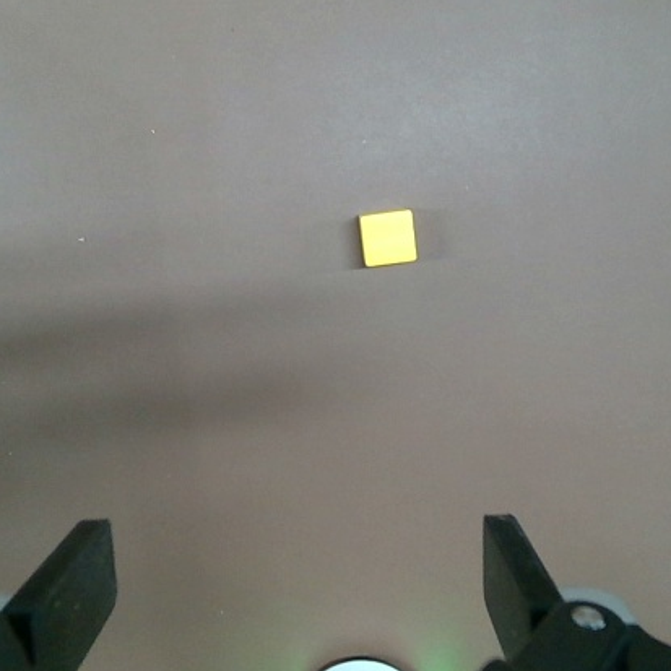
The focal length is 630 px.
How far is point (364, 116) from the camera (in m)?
0.639
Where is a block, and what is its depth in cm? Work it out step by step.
Pixel: (389, 238)
Endpoints: (361, 241), (415, 235)
Size in pixels = √((415 - 361)² + (241 - 235)²) = 54 px
Physical size ≈ 5.4 cm
Distance = focal length × physical size / size in pixels = 630 × 5.4 / 54 = 63.0 cm
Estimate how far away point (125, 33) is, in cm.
62.8
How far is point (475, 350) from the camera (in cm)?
67.8
